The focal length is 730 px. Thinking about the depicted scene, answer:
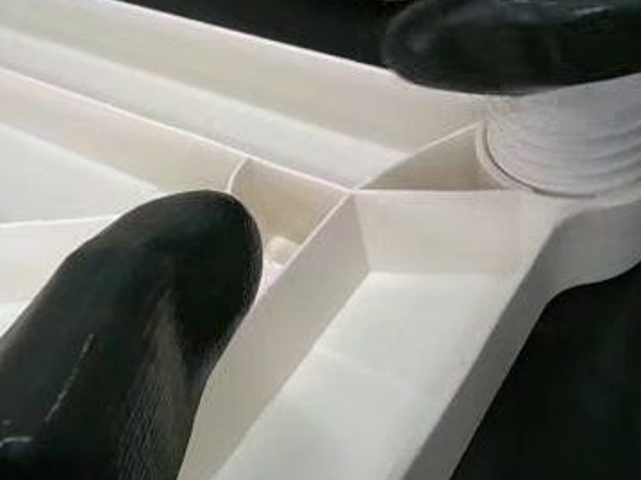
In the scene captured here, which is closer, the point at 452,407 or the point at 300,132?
the point at 452,407

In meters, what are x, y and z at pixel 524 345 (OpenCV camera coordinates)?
(0.053, 0.027, 0.188)

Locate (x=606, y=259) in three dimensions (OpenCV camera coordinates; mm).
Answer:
(72, 5, 178)

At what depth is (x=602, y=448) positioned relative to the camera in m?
0.166

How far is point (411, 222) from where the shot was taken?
0.592 feet

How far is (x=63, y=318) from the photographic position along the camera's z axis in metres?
0.068

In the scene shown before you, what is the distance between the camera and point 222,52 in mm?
236

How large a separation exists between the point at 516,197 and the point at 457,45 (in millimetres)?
55

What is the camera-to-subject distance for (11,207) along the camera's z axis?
9.85 inches

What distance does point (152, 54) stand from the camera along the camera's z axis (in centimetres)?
25.8

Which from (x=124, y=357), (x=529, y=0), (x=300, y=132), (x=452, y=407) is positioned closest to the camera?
(x=124, y=357)

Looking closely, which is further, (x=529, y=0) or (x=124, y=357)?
(x=529, y=0)

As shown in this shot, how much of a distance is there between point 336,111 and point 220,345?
0.143 meters

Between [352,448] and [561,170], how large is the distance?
77mm

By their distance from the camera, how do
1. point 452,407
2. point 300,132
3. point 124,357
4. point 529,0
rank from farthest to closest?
1. point 300,132
2. point 452,407
3. point 529,0
4. point 124,357

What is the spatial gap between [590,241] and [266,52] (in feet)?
0.374

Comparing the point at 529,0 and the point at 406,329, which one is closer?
the point at 529,0

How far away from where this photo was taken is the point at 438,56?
5.07 inches

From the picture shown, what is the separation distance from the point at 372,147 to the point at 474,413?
0.303 feet

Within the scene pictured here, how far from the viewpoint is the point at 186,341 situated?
79 mm

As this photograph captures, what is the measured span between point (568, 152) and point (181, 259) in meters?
0.108

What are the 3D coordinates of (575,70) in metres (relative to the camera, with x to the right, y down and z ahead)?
(0.043, -0.029, 0.118)

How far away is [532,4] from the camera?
0.114 meters
